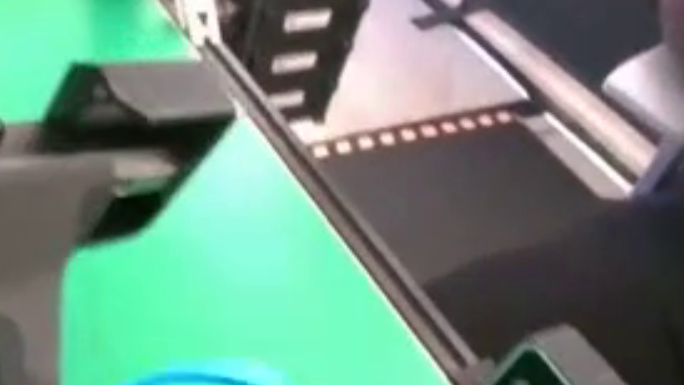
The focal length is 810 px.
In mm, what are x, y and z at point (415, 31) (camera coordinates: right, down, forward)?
(200, -460, 2486)

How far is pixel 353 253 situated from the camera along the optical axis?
16.51 inches

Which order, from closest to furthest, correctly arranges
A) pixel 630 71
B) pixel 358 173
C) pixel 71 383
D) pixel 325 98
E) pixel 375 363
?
1. pixel 71 383
2. pixel 375 363
3. pixel 325 98
4. pixel 630 71
5. pixel 358 173

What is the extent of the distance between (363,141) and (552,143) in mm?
556

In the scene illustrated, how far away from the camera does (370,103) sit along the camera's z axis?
2.14 meters

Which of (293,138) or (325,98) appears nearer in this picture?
(293,138)

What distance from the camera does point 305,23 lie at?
2.345 ft

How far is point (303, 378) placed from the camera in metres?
0.35

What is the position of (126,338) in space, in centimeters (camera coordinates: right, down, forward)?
(-9.3, 6.2, 33.5)

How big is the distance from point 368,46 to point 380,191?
2.020 feet

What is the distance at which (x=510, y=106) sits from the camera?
2343 mm

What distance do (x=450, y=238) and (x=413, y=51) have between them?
0.75 m

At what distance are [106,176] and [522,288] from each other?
2.178 feet

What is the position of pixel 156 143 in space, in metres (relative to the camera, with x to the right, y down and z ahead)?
(-0.043, -0.011, 0.184)

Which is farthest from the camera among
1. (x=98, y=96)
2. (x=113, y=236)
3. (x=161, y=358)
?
(x=161, y=358)

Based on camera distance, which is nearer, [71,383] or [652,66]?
[71,383]

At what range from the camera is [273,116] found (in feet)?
1.59

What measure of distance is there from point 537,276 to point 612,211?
134 millimetres

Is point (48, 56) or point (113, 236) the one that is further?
point (48, 56)

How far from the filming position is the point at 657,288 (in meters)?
0.77

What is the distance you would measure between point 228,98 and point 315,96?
607mm

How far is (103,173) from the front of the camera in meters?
0.15

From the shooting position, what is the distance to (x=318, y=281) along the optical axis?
0.40 metres
